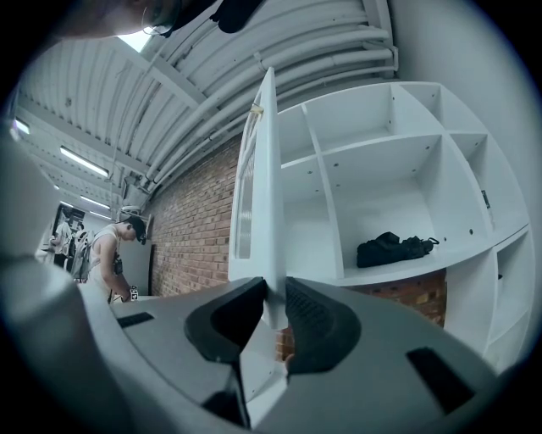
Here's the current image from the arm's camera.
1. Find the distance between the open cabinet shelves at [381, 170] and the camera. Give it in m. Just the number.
0.348
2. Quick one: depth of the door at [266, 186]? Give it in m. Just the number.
0.134
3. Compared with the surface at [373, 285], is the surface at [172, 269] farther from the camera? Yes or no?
Yes.
